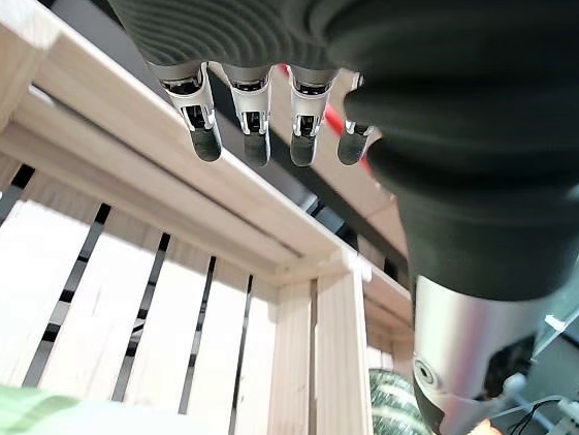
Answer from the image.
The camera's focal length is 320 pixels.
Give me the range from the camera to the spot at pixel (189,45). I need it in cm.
7.8
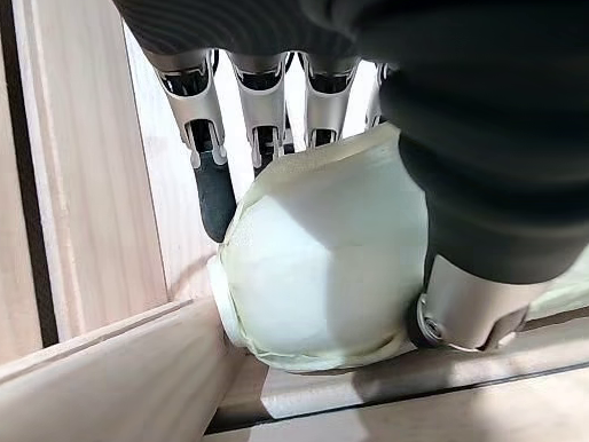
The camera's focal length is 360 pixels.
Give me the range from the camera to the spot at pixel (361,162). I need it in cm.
10.0
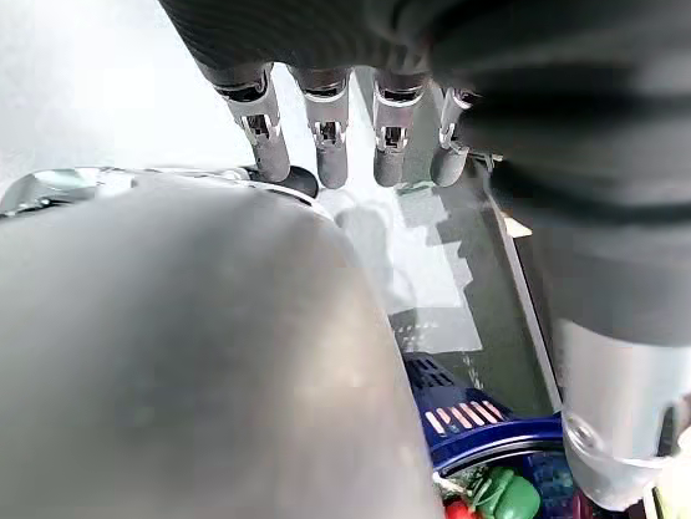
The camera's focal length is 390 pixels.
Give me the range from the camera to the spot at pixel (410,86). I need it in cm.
13.7
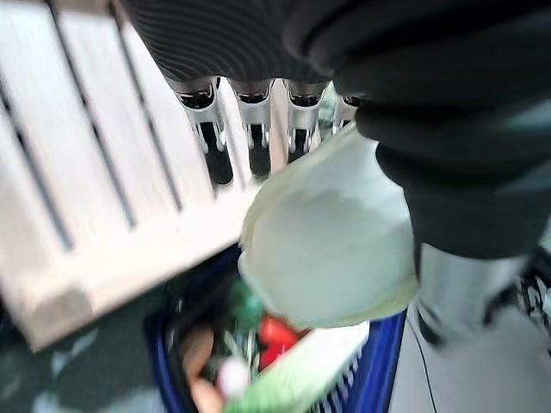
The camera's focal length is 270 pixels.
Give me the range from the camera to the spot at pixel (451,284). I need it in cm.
7.6
